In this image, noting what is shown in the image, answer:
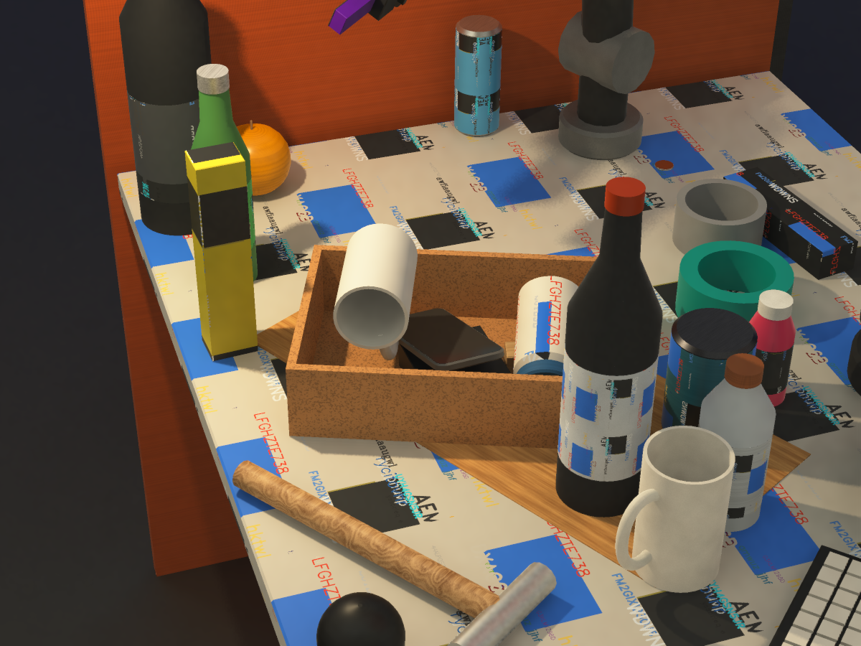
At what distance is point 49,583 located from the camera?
7.296 feet

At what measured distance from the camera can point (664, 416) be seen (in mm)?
1468

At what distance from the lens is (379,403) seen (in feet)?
4.742

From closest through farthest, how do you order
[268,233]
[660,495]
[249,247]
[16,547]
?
[660,495] < [249,247] < [268,233] < [16,547]

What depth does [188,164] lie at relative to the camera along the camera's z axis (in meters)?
1.468

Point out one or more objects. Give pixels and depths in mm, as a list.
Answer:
- bottle (609,365): 1296 mm

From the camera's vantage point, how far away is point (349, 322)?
1.473 metres

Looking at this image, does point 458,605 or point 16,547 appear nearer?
point 458,605

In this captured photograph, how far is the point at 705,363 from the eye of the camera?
140.0 cm

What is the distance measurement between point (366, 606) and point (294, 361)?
29.6 cm

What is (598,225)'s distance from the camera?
176.8cm

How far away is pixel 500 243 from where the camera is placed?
1737mm

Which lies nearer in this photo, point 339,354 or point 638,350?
point 638,350

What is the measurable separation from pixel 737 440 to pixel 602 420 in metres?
0.109

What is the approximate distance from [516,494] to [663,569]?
16.0cm

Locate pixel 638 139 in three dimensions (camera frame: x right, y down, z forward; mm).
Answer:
(239, -211, 1889)

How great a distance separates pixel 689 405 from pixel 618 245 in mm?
233

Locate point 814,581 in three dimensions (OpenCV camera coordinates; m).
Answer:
(0.306, 0.205, 1.310)
